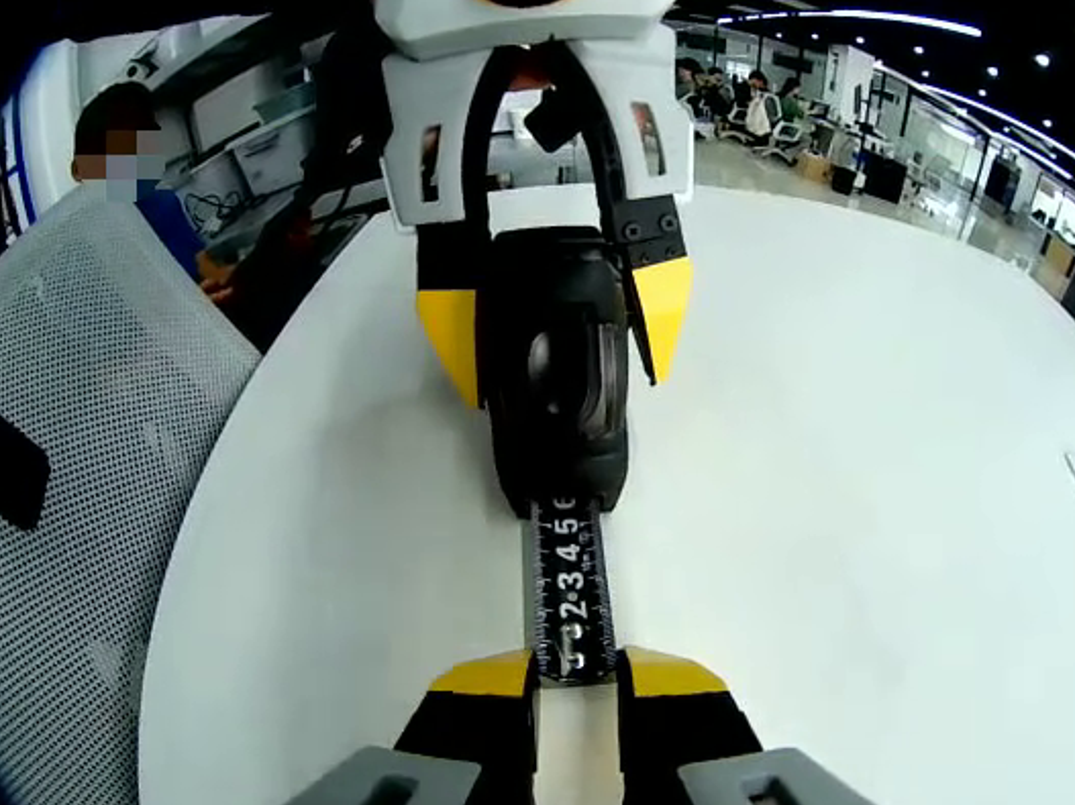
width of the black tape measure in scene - 0.022 m
